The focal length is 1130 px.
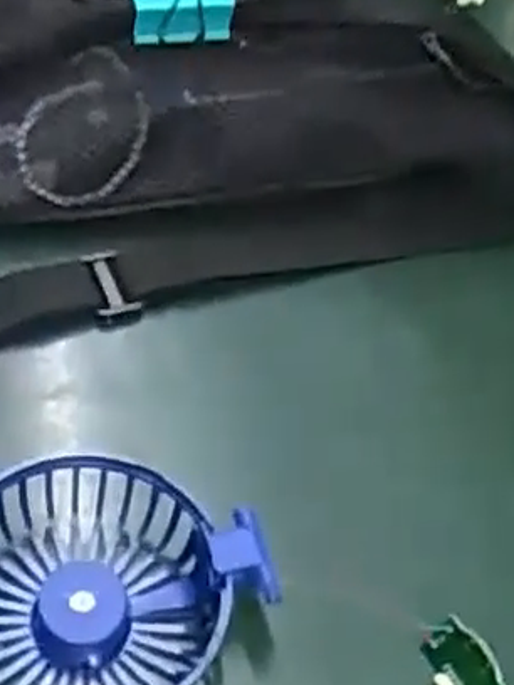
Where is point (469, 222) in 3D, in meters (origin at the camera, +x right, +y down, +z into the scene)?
(0.088, -0.050, 0.481)

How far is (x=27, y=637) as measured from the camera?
35.5 cm

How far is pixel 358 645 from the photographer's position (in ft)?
1.223

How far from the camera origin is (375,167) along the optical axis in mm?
474

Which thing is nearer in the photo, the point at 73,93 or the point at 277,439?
the point at 277,439

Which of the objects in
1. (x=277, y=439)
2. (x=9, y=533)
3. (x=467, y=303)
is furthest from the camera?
(x=467, y=303)

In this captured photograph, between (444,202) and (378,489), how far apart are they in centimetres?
14.0

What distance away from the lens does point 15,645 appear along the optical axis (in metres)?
0.354

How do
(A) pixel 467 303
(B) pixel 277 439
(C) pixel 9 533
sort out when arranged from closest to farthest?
(C) pixel 9 533 → (B) pixel 277 439 → (A) pixel 467 303

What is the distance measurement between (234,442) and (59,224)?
12.2 cm

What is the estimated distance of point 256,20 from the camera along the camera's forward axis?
1.505 feet

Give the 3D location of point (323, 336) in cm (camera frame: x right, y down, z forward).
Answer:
(2.5, -0.2, 44.3)

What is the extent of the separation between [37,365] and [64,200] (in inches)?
2.95

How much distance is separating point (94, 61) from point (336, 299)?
0.141 m

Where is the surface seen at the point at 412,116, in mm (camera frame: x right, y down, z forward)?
(63, -93, 474)

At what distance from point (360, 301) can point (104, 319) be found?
0.103m

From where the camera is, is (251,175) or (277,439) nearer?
(277,439)

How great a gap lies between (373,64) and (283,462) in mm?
171

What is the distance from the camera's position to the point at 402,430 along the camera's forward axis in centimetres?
41.7

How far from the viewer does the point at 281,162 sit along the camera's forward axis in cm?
46.6

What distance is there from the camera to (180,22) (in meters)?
0.456

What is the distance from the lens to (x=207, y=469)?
402 mm

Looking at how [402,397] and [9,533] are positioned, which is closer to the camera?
[9,533]
